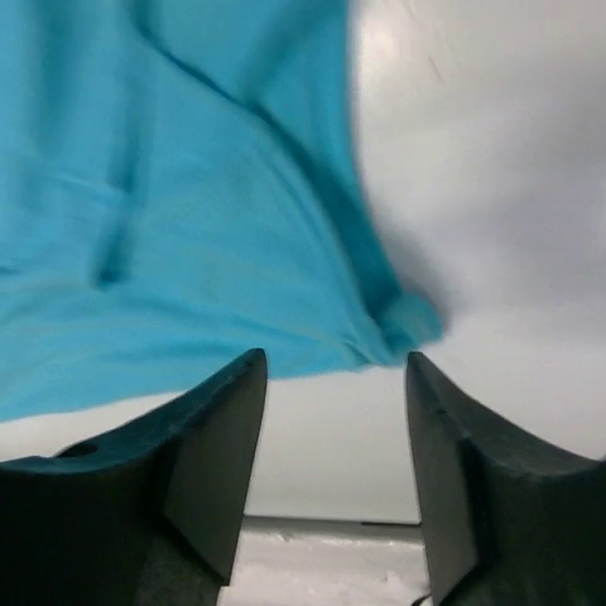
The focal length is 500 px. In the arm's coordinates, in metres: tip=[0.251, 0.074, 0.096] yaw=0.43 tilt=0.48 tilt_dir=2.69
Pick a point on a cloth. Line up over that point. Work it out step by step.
Cloth: pixel (153, 213)
Spot straight below the gripper: (405, 249)
Offset right in the image ≈ -0.130 m
Offset up in the image ≈ 0.005 m
Image right, in the arm's axes = (cos(yaw), sin(yaw)) = (cos(0.43), sin(0.43)) = (0.909, 0.417)
Image up, in the arm's axes = (-sin(yaw), cos(yaw)) = (-0.417, 0.909)
Move = offset right × image right + offset up × image up = -0.130 × (0.909, 0.417) + 0.005 × (-0.417, 0.909) = (-0.120, -0.050) m
Goal = tip + move = (0.251, 0.074) + (-0.120, -0.050) = (0.131, 0.024) m
Length of the move = √((-0.120)² + (-0.050)²) = 0.130 m
Already lined up (within 0.02 m)? 0.130 ≥ 0.02, so no
